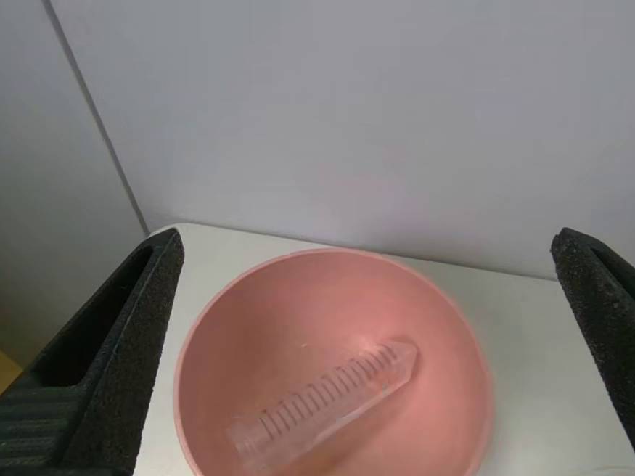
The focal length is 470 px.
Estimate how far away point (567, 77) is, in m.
0.232
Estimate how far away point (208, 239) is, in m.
0.372
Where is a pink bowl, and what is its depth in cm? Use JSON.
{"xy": [324, 302], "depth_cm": 28.5}
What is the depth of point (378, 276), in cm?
27.0
